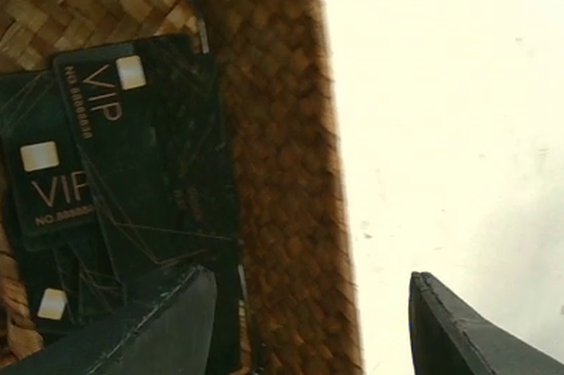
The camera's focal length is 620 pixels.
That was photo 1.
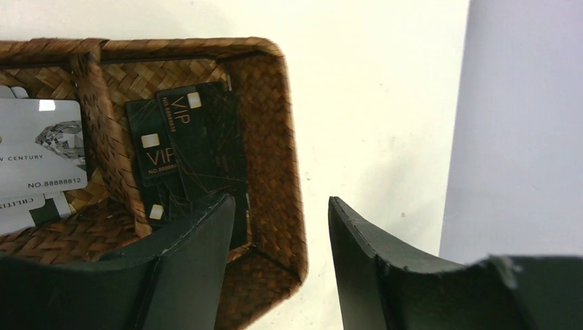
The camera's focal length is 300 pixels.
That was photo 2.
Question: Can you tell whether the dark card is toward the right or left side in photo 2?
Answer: left

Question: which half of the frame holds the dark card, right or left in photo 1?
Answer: left

